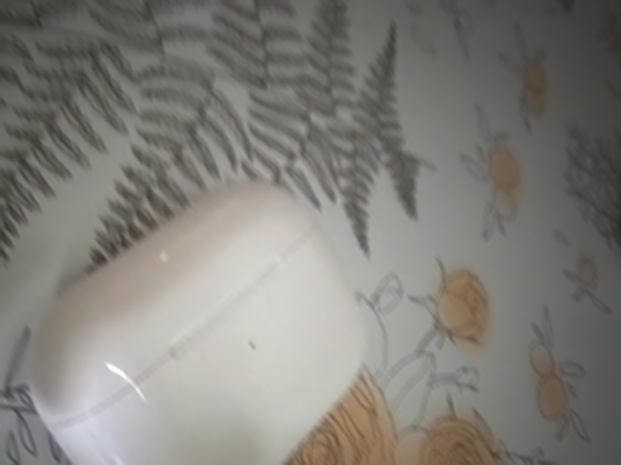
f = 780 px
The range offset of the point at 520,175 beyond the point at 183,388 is 10.6cm.
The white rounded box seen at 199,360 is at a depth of 11.5cm.
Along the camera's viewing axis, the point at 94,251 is 13.2cm out.
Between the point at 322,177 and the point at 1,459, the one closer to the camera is the point at 1,459.
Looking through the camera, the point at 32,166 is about 12.7cm away.
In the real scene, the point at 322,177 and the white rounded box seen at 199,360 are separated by 6.6cm, point to point.
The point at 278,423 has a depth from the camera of 12.7cm.
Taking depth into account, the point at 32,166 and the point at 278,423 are 6.0cm apart.
